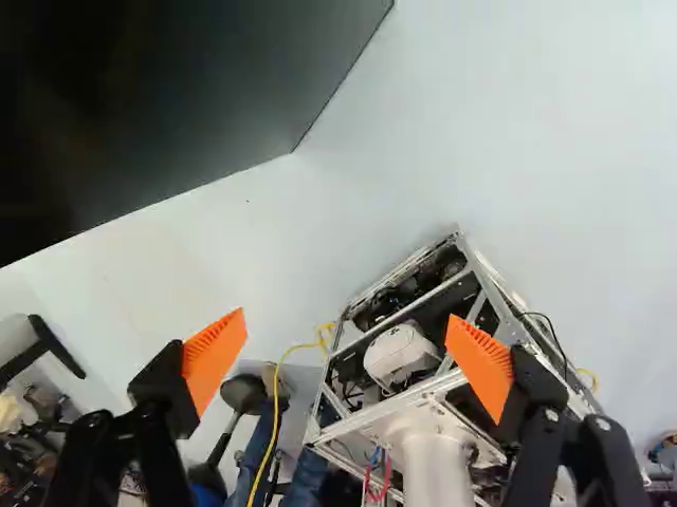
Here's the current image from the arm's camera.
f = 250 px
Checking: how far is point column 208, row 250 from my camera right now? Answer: Approx. 102.8 cm.
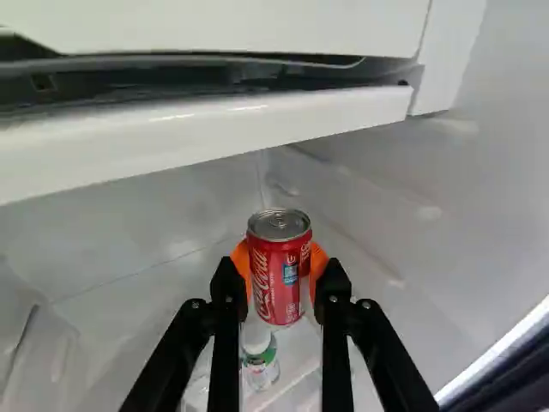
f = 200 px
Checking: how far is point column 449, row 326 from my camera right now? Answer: Approx. 17.9 cm.
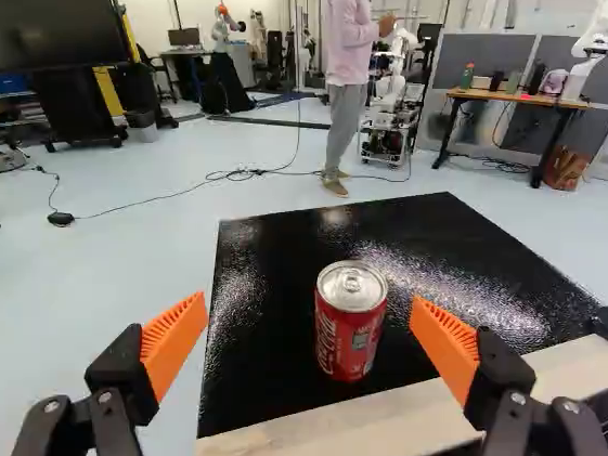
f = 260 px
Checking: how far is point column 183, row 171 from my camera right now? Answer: Approx. 280.2 cm.
